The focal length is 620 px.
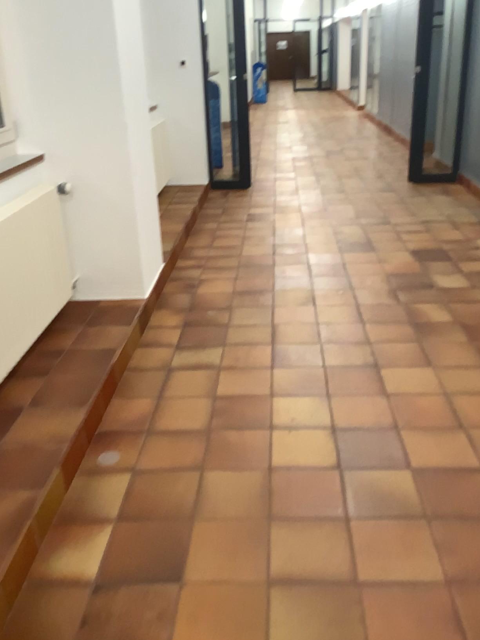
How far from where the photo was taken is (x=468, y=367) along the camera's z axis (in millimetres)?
2870

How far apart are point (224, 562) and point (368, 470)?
2.09 feet

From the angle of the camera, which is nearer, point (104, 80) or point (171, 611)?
point (171, 611)

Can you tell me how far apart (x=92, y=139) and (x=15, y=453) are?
1727 mm

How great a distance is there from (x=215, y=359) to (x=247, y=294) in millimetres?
854

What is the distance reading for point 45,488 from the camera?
2034mm

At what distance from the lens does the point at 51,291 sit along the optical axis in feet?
10.1

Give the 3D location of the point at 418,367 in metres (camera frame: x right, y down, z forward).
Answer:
(0.83, 0.22, 2.89)

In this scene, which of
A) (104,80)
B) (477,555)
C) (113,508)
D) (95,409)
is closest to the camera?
(477,555)

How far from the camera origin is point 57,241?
3215 millimetres

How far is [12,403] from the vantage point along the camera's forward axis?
8.22 feet

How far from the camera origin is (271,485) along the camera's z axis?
2171 mm

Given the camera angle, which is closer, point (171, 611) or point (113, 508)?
point (171, 611)

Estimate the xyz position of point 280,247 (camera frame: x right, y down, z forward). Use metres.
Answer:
(0.30, -0.54, 4.62)

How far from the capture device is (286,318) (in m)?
3.47

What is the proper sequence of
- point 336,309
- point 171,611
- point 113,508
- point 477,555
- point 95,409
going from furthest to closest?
point 336,309 > point 95,409 > point 113,508 > point 477,555 > point 171,611

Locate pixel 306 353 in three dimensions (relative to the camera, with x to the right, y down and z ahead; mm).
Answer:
(331, 165, 3078)

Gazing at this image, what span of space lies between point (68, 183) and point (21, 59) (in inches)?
25.3

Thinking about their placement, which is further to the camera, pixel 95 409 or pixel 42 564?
pixel 95 409

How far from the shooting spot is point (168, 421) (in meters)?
2.57

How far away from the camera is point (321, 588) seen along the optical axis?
1.76 m

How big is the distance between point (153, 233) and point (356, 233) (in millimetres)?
1916

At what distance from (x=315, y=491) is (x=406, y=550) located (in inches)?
14.4
